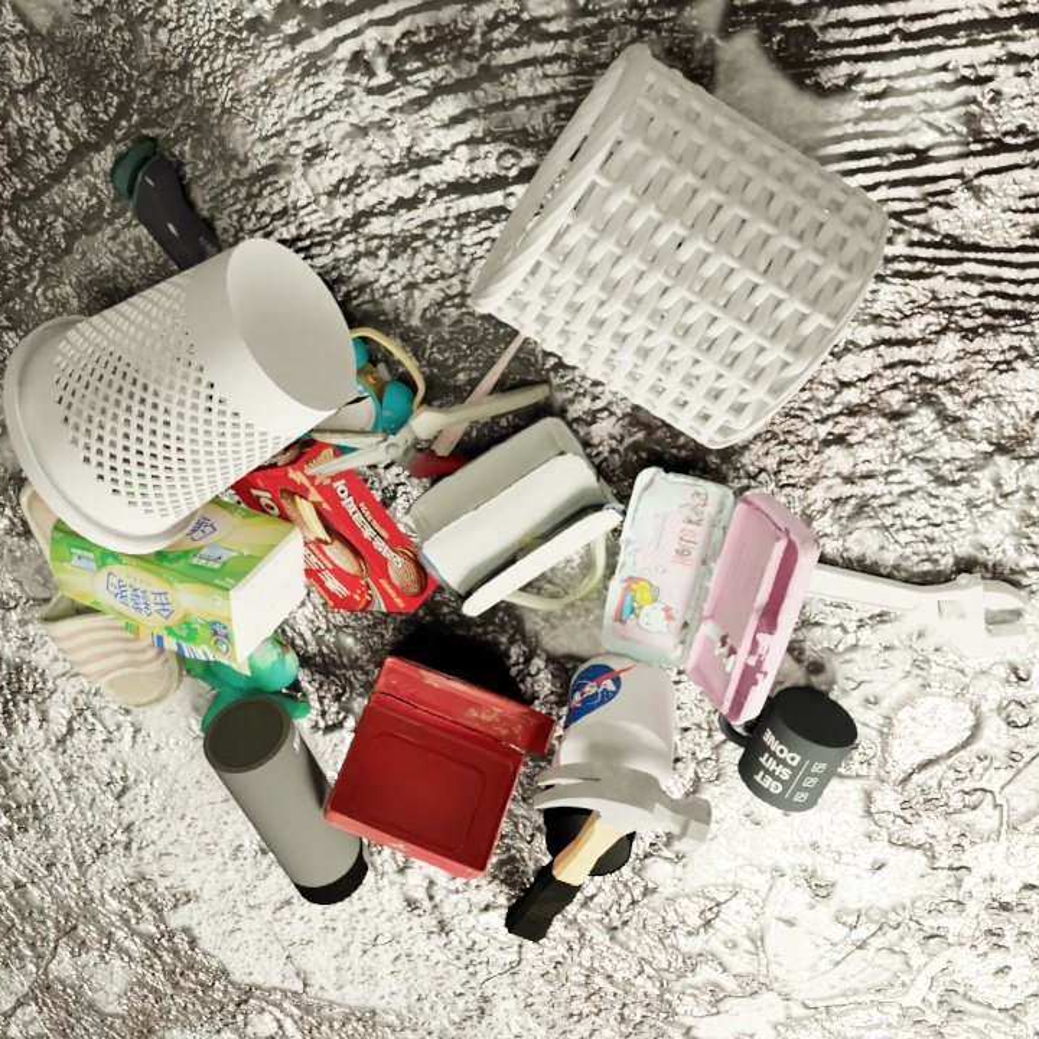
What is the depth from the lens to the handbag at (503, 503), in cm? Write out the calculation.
Edge pixels: (429, 572), (592, 464)
Actual size across the line of sight ≈ 15.4 cm
Apparent size = √((592 - 429)² + (572 - 464)²) = 196 px
Focal length ≈ 1320 px
Depth = focal length · actual size / apparent size = 1320 · 15.4 / 196 = 103.7 cm
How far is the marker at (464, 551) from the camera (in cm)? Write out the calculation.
Edge pixels: (456, 518), (484, 611)
Actual size across the line of sight ≈ 8.2 cm
Apparent size = √((484 - 456)² + (611 - 518)²) = 97 px
Depth = focal length · actual size / apparent size = 1320 · 8.2 / 97 = 111.6 cm
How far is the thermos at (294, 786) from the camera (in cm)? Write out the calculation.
Edge pixels: (228, 704), (345, 899)
Actual size across the line of sight ≈ 21.2 cm
Apparent size = √((345 - 228)² + (899 - 704)²) = 227 px
Depth = focal length · actual size / apparent size = 1320 · 21.2 / 227 = 123.3 cm
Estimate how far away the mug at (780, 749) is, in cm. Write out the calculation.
Edge pixels: (738, 774), (855, 723)
Actual size across the line of sight ≈ 10.6 cm
Apparent size = √((855 - 738)² + (774 - 723)²) = 128 px
Depth = focal length · actual size / apparent size = 1320 · 10.6 / 128 = 109.3 cm
